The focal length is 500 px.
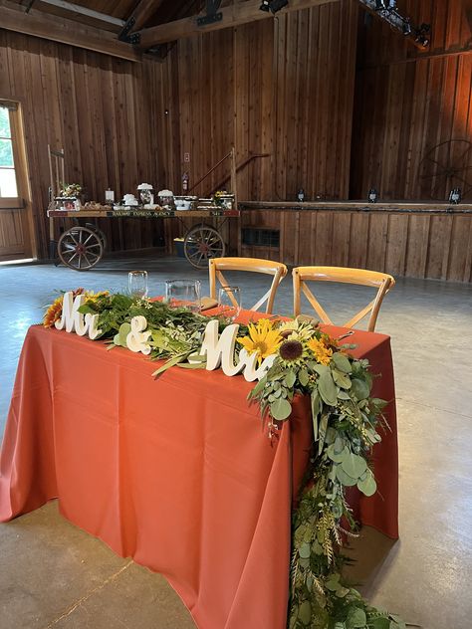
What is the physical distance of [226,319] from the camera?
1.55 meters

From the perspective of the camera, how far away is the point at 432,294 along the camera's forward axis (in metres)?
5.98

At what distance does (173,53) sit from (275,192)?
11.6ft

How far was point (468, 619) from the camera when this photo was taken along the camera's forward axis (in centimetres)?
146

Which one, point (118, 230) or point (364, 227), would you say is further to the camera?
point (118, 230)

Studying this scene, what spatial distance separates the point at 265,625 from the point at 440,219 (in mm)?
6439

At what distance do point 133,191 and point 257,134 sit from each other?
2.73 metres

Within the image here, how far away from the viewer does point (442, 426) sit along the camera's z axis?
2.63 metres

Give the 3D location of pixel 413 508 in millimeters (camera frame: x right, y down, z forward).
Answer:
(708, 771, 1973)

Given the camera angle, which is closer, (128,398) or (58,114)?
(128,398)

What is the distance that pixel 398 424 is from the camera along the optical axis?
2645mm

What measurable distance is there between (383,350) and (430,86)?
31.6 feet

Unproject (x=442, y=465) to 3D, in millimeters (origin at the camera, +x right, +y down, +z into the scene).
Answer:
(947, 691, 2270)

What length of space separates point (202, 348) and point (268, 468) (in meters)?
0.37

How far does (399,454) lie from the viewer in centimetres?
236

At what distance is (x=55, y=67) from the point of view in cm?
830

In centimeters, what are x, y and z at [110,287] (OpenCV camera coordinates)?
(-160, -35, 631)

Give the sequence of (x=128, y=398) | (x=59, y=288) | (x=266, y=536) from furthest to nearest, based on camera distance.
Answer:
(x=59, y=288)
(x=128, y=398)
(x=266, y=536)

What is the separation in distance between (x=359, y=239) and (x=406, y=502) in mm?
5858

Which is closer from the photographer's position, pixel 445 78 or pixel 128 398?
pixel 128 398

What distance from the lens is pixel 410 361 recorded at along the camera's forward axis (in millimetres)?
3613

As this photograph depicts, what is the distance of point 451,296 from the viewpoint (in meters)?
5.88

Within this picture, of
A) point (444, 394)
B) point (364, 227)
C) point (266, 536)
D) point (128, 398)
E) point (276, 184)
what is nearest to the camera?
point (266, 536)
